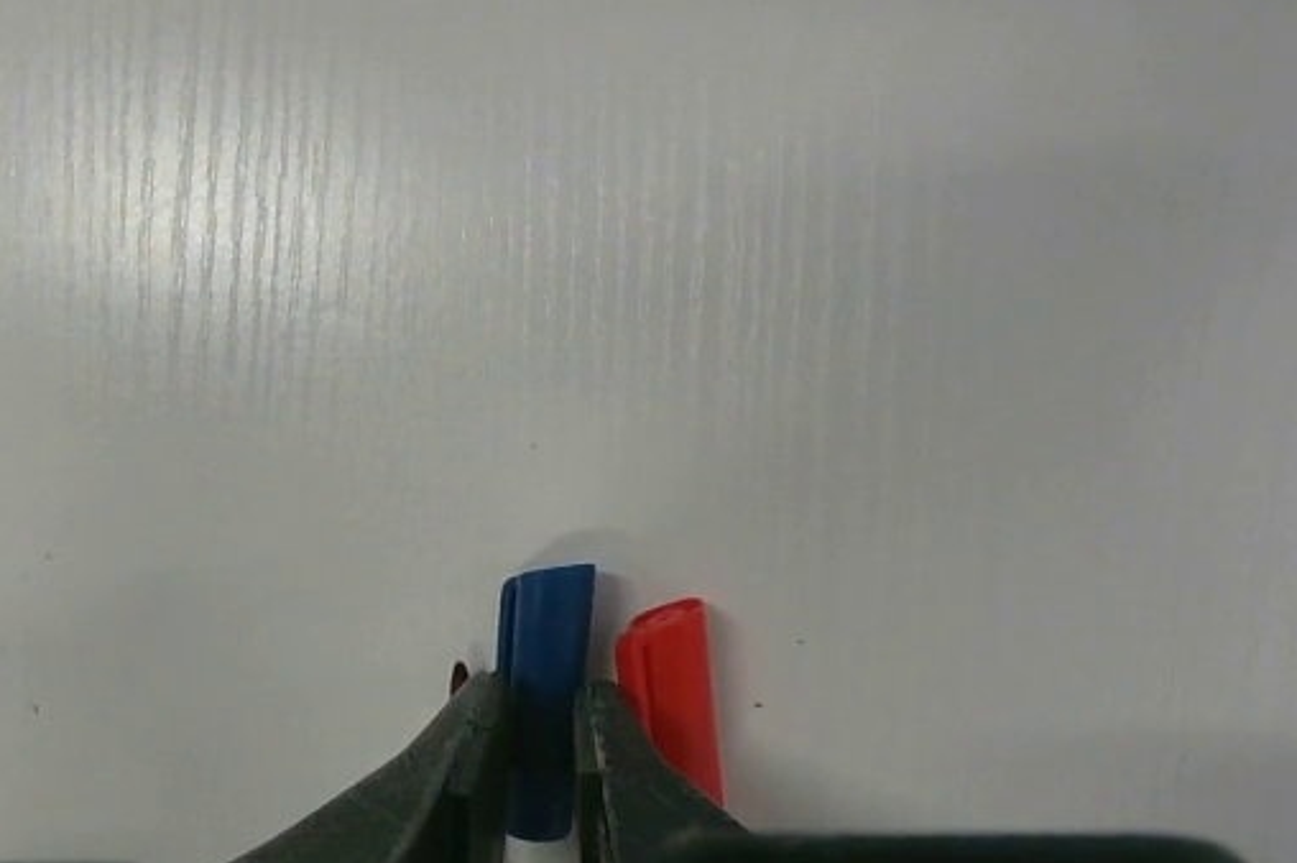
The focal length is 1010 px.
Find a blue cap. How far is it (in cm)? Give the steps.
Location: (545, 624)
Edges: (526, 838), (549, 569)
Span in the image = sqrt((549 - 526)**2 + (838 - 569)**2) = 270 px
Actual span ~ 4.1 cm
Distance = focal length * actual span / span in the image = 1010 * 4.1 / 270 = 15.3 cm
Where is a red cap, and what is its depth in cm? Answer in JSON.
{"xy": [662, 660], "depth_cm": 14.5}
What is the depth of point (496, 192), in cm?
15.1
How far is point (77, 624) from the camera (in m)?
0.167
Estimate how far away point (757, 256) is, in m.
0.146
